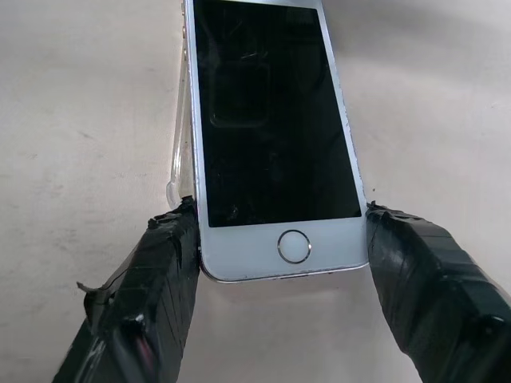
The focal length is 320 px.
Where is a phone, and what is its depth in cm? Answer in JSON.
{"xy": [281, 199], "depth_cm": 9.8}
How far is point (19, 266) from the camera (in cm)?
9.8
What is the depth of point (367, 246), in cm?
9.7
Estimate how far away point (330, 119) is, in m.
0.111
